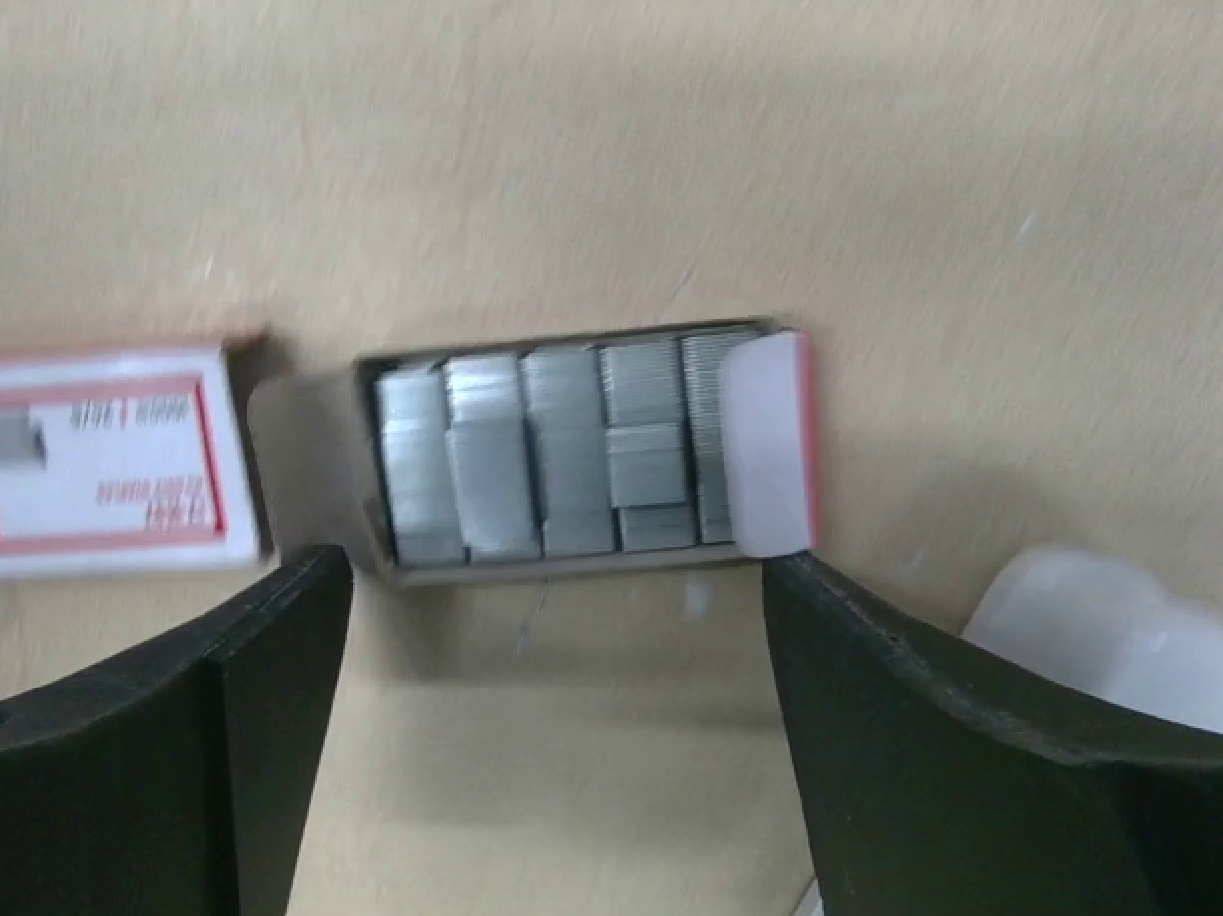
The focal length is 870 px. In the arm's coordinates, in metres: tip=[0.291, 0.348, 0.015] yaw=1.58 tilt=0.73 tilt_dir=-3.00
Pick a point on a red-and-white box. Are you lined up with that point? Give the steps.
Red-and-white box: pixel (52, 461)
Spot straight below the gripper: (558, 557)
Offset right in the picture ≈ -0.082 m
Offset up in the picture ≈ 0.019 m
Picture right, in the arm's axes = (cos(yaw), sin(yaw)) = (cos(1.58), sin(1.58)) = (-0.009, 1.000)
Picture up, in the arm's axes = (-sin(yaw), cos(yaw)) = (-1.000, -0.009)
Move = offset right × picture right + offset up × picture up = -0.082 × (-0.009, 1.000) + 0.019 × (-1.000, -0.009) = (-0.018, -0.082) m
Target = tip + move = (0.291, 0.348) + (-0.018, -0.082) = (0.273, 0.266) m
Distance to move = √((-0.018)² + (-0.082)²) = 0.084 m
Lined up (within 0.02 m)? 0.084 ≥ 0.02, so no
